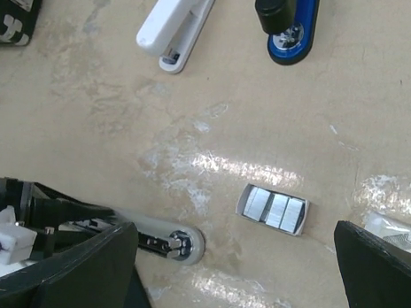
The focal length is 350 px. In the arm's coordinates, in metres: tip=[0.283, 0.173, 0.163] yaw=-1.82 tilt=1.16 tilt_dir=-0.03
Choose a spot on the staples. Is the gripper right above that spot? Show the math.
Staples: pixel (274, 210)
Spot straight below the gripper: (316, 248)
Offset right in the image ≈ -0.030 m
Offset up in the image ≈ 0.030 m
Image right, in the arm's axes = (cos(yaw), sin(yaw)) = (cos(-1.82), sin(-1.82)) = (-0.247, -0.969)
Image up, in the arm's axes = (-sin(yaw), cos(yaw)) = (0.969, -0.247)
Move = offset right × image right + offset up × image up = -0.030 × (-0.247, -0.969) + 0.030 × (0.969, -0.247) = (0.036, 0.022) m
New position = tip + move = (0.283, 0.173) + (0.036, 0.022) = (0.319, 0.195) m
Distance to move = √(0.036² + 0.022²) = 0.042 m
Lined up (within 0.02 m)? 0.042 ≥ 0.02, so no
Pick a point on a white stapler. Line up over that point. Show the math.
White stapler: pixel (179, 19)
Spot straight below the gripper: (316, 248)
Offset right in the image ≈ -0.110 m
Offset up in the image ≈ 0.216 m
Image right, in the arm's axes = (cos(yaw), sin(yaw)) = (cos(-1.82), sin(-1.82)) = (-0.247, -0.969)
Image up, in the arm's axes = (-sin(yaw), cos(yaw)) = (0.969, -0.247)
Move = offset right × image right + offset up × image up = -0.110 × (-0.247, -0.969) + 0.216 × (0.969, -0.247) = (0.236, 0.053) m
New position = tip + move = (0.283, 0.173) + (0.236, 0.053) = (0.519, 0.226) m
Distance to move = √(0.236² + 0.053²) = 0.242 m
Lined up before moving (within 0.02 m)? 0.242 ≥ 0.02, so no
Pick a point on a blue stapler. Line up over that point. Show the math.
Blue stapler: pixel (288, 10)
Spot straight below the gripper: (316, 248)
Offset right in the image ≈ 0.002 m
Offset up in the image ≈ 0.176 m
Image right, in the arm's axes = (cos(yaw), sin(yaw)) = (cos(-1.82), sin(-1.82)) = (-0.247, -0.969)
Image up, in the arm's axes = (-sin(yaw), cos(yaw)) = (0.969, -0.247)
Move = offset right × image right + offset up × image up = 0.002 × (-0.247, -0.969) + 0.176 × (0.969, -0.247) = (0.170, -0.045) m
New position = tip + move = (0.283, 0.173) + (0.170, -0.045) = (0.453, 0.128) m
Distance to move = √(0.170² + (-0.045)²) = 0.176 m
Lined up before moving (within 0.02 m)? 0.176 ≥ 0.02, so no
